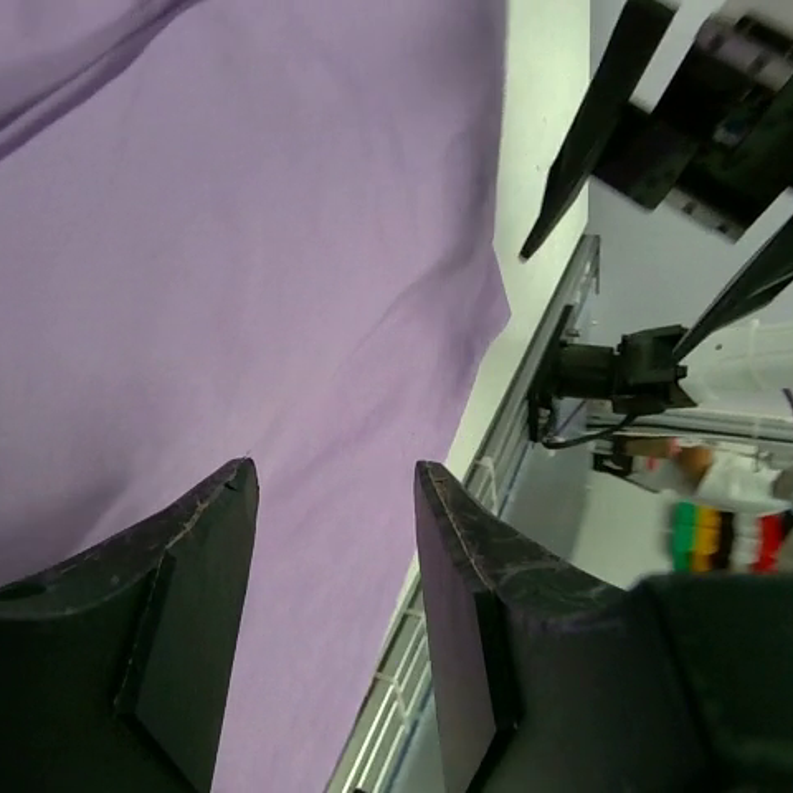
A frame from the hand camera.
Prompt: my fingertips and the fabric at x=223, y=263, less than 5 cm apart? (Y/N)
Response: N.

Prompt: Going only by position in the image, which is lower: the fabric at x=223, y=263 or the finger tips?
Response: The finger tips.

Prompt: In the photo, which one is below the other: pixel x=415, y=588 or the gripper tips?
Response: Pixel x=415, y=588.

